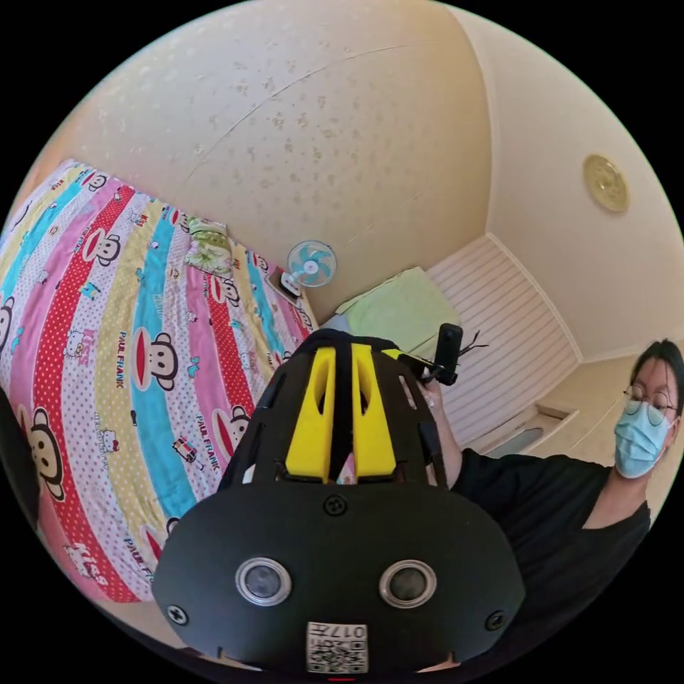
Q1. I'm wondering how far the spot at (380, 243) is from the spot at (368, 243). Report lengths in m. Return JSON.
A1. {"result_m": 0.11}

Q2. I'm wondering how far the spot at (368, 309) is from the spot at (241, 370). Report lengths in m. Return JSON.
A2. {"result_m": 1.54}

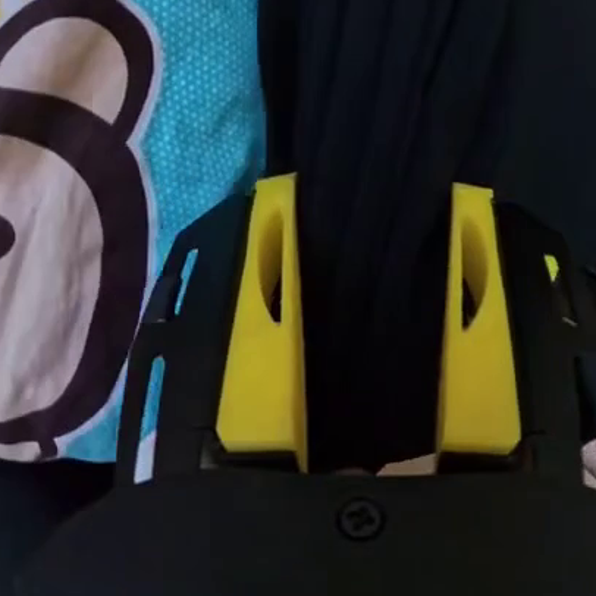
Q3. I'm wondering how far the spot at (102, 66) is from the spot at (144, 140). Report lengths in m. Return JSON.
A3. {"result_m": 0.03}

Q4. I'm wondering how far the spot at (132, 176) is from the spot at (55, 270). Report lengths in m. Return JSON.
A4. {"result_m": 0.04}

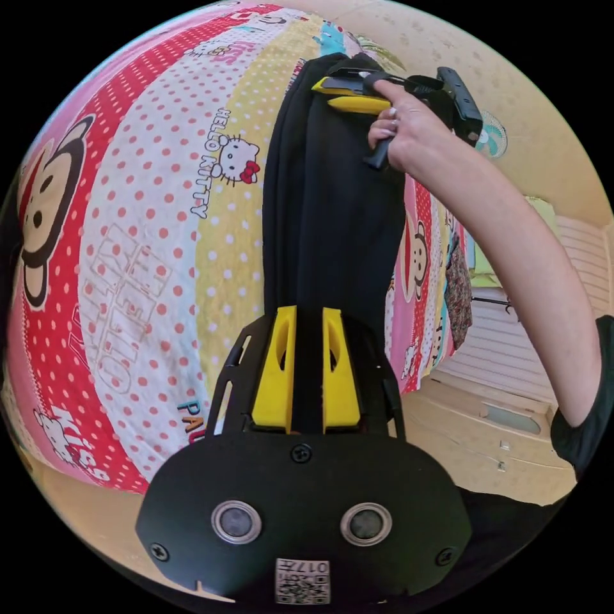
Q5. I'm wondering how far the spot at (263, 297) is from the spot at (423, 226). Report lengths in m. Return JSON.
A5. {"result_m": 0.45}

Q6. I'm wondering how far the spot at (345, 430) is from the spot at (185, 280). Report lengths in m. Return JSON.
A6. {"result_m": 0.15}

